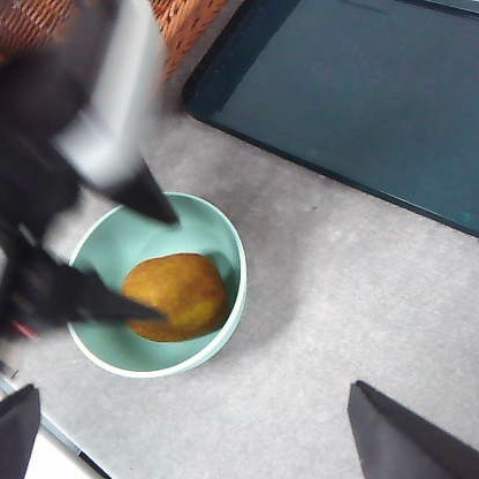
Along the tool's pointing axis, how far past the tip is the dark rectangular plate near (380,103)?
About 28.7 cm along the axis.
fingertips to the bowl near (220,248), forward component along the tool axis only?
Close to 23.4 cm.
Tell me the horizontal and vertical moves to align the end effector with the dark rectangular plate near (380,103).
Slide 13.2 cm to the right and 5.2 cm up.
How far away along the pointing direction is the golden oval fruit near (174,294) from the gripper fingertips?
19.0 cm ahead.
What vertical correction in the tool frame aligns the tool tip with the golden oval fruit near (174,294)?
The up/down move of the end effector in its own frame that lines it up with the golden oval fruit near (174,294) is 5.5 cm down.
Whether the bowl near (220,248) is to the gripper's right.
Yes.
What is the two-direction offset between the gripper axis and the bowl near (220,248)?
In the gripper frame, pointing the fingers straight at the bowl near (220,248) calls for a shift of 1.7 cm to the right and 3.9 cm down.
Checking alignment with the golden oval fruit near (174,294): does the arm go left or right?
Hmm, left.
